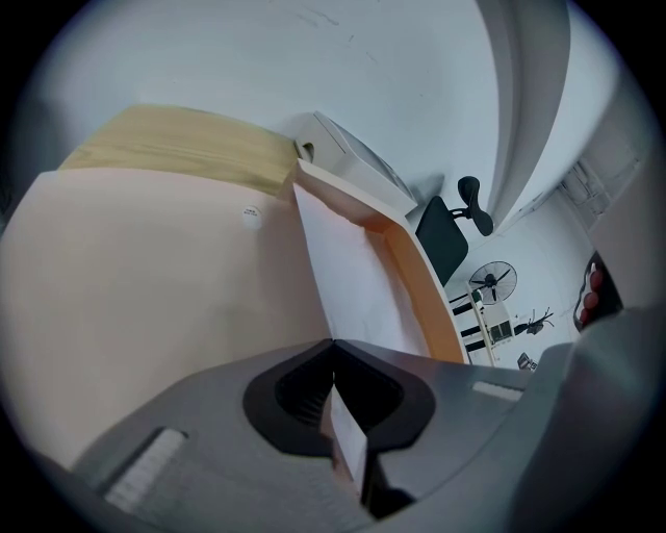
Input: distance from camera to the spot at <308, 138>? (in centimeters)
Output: 25.1
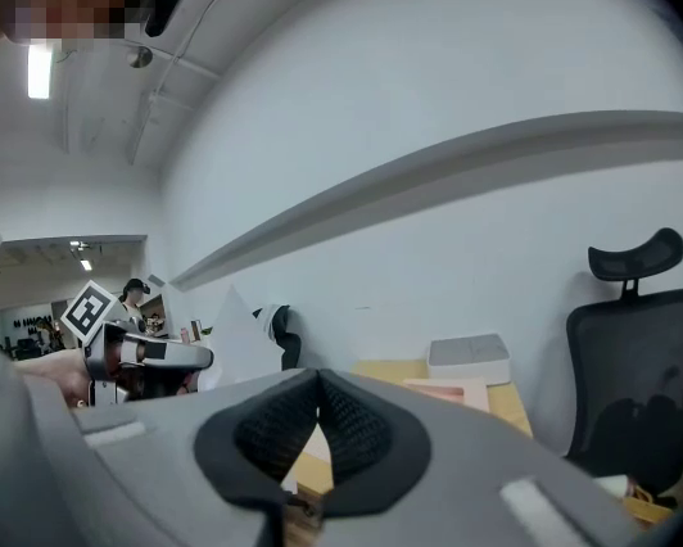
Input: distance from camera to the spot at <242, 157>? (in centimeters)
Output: 101.1
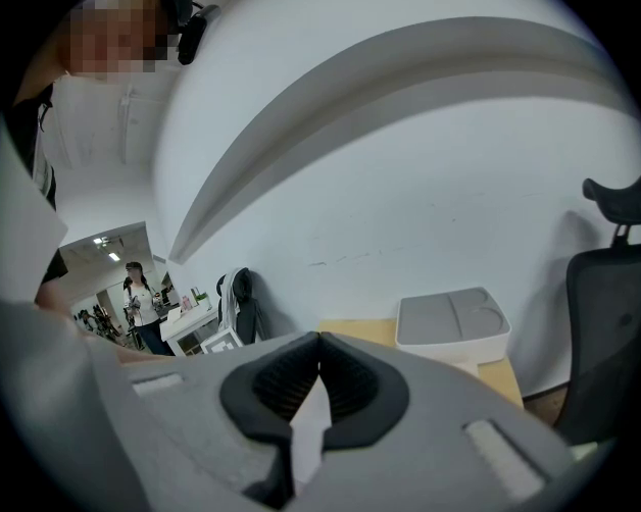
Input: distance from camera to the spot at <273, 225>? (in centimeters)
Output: 66.6
